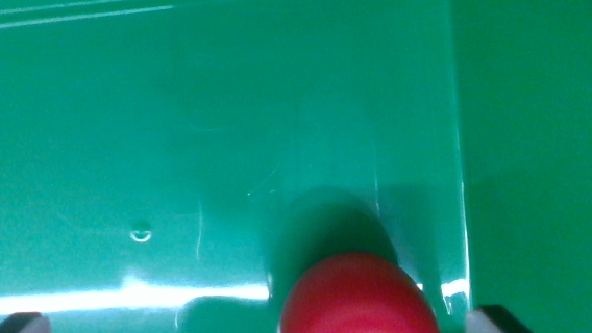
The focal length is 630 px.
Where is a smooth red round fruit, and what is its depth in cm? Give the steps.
Location: (354, 293)
Endpoints: (289, 294), (421, 294)
Size in the image = 421 - 289 = 132 px
True size: about 6.2 cm
Distance from the camera = focal length * true size / size in the image = 630 * 6.2 / 132 = 29.6 cm
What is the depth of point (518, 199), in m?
0.292
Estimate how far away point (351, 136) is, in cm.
33.2
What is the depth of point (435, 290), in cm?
34.7
